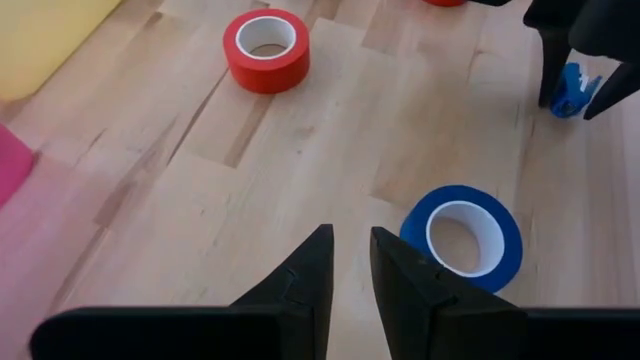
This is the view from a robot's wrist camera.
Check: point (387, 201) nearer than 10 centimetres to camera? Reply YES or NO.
NO
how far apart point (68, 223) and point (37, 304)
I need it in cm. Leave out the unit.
4.6
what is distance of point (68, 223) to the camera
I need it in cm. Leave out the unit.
19.6
